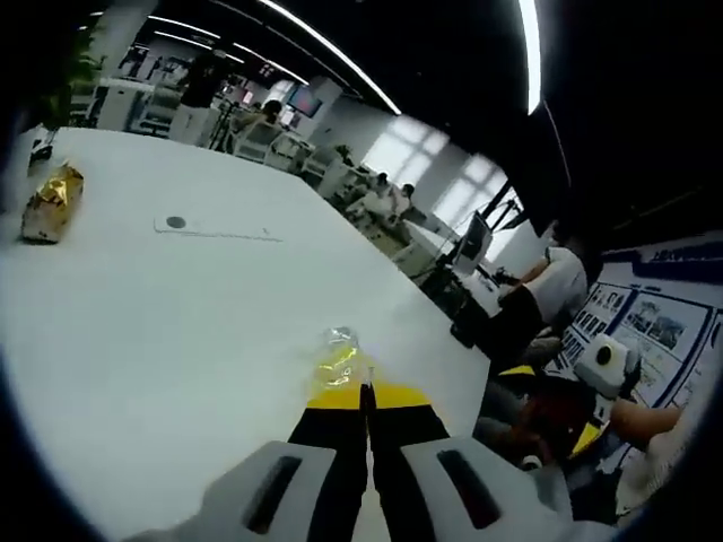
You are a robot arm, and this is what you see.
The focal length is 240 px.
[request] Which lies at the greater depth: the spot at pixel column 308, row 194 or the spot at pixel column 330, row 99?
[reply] The spot at pixel column 330, row 99, by depth.
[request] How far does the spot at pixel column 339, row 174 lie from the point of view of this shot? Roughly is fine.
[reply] Around 406 cm.
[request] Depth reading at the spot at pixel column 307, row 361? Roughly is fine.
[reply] 30 cm or so.
